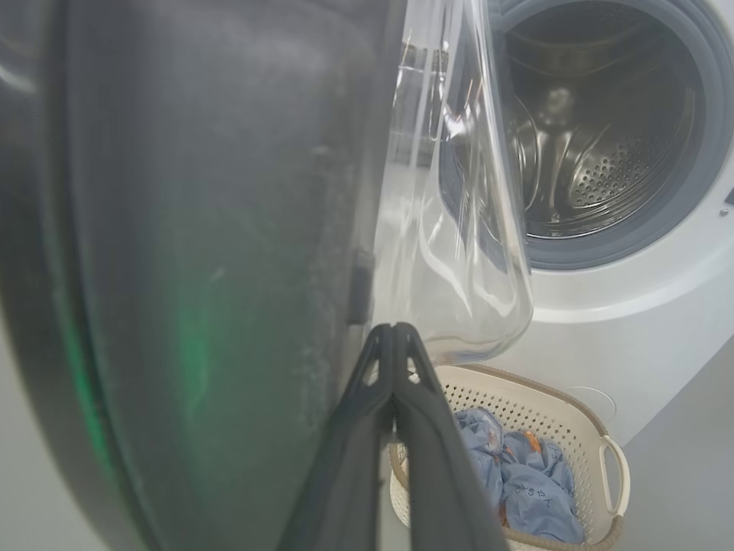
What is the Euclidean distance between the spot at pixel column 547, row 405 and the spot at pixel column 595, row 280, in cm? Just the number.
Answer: 20.0
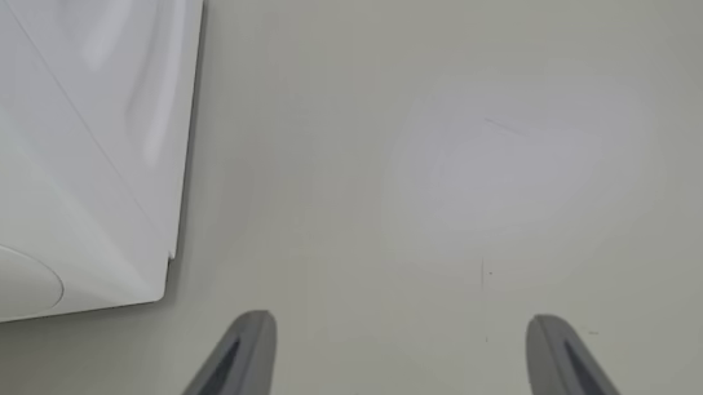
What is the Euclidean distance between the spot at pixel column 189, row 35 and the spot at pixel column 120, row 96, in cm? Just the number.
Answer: 18.5
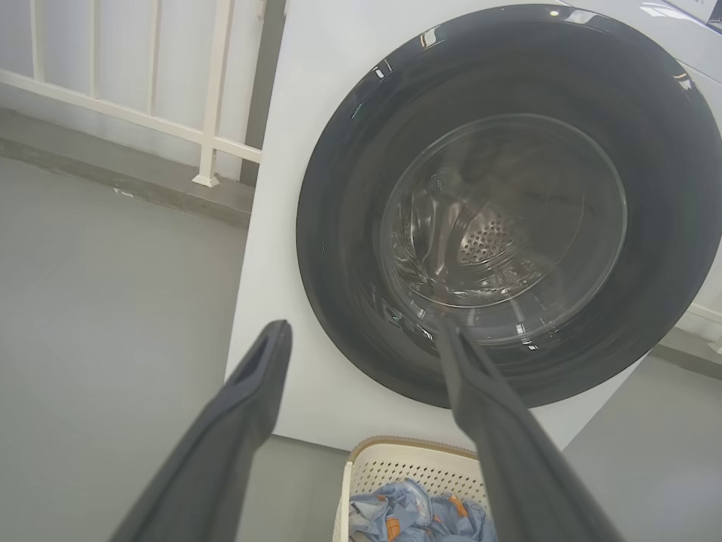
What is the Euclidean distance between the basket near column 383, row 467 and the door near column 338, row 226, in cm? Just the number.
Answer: 37.6
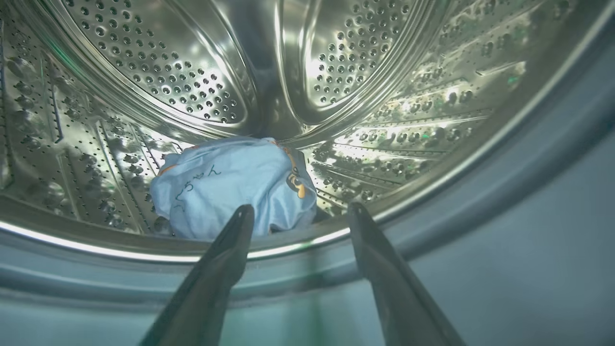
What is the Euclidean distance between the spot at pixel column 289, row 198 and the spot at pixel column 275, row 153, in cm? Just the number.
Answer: 3.8
